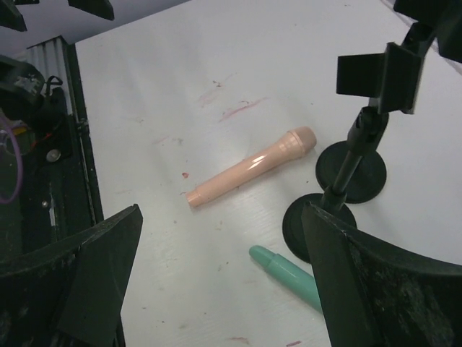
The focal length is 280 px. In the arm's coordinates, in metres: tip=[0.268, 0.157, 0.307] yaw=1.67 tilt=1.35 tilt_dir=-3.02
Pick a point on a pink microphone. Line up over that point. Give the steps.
Pink microphone: at (297, 142)
Going straight down, the gripper lands at: (253, 281)
Error right in the image ≈ 0.084 m
Error up in the image ≈ 0.204 m
Image right, in the arm's axes = (cos(yaw), sin(yaw)) = (cos(1.67), sin(1.67)) = (-0.099, 0.995)
Image up, in the arm's axes = (-sin(yaw), cos(yaw)) = (-0.995, -0.099)
Move = error right × image right + error up × image up = 0.084 × (-0.099, 0.995) + 0.204 × (-0.995, -0.099) = (-0.211, 0.063) m
Goal = tip + move = (0.268, 0.157) + (-0.211, 0.063) = (0.057, 0.220) m
Distance to move = √((-0.211)² + 0.063²) = 0.220 m
Lined up to begin with (within 0.02 m)? 0.220 ≥ 0.02, so no
